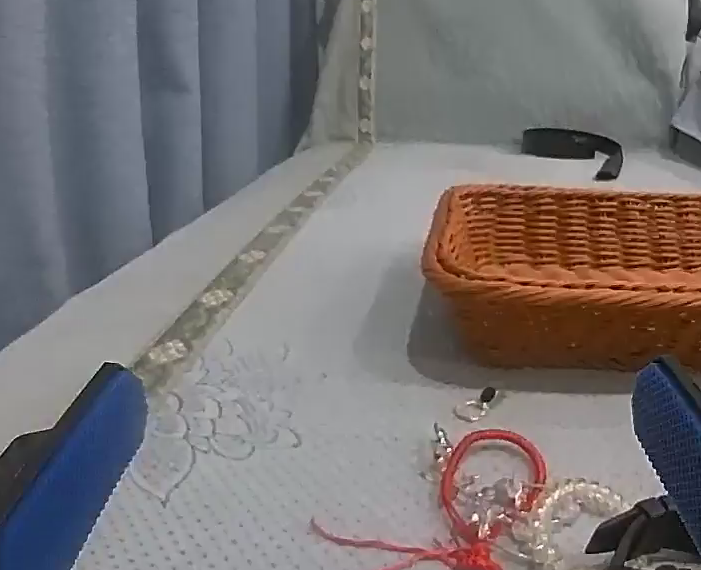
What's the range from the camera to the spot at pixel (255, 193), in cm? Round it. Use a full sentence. The estimated depth of the spot at pixel (255, 193) from the camera is 82 cm.
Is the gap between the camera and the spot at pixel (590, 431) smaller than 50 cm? Yep
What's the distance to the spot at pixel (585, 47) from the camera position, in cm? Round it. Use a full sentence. In camera coordinates, the spot at pixel (585, 47) has a depth of 110 cm.
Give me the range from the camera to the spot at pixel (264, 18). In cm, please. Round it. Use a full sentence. The camera sees the spot at pixel (264, 18) at a depth of 111 cm.
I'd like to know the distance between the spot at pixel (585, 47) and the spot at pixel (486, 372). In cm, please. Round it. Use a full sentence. The direct distance between the spot at pixel (585, 47) and the spot at pixel (486, 372) works out to 101 cm.
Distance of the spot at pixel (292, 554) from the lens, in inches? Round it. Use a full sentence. The spot at pixel (292, 554) has a depth from the camera of 8 in.
